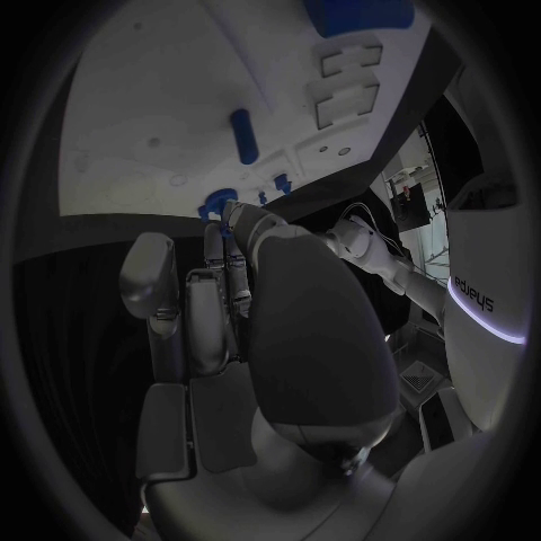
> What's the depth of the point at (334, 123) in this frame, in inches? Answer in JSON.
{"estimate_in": 5.1}
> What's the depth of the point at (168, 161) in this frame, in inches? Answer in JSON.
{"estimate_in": 4.6}
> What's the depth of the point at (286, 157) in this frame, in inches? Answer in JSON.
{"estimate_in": 8.1}
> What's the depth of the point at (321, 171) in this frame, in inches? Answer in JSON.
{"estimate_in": 11.2}
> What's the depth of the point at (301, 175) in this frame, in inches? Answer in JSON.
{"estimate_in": 10.9}
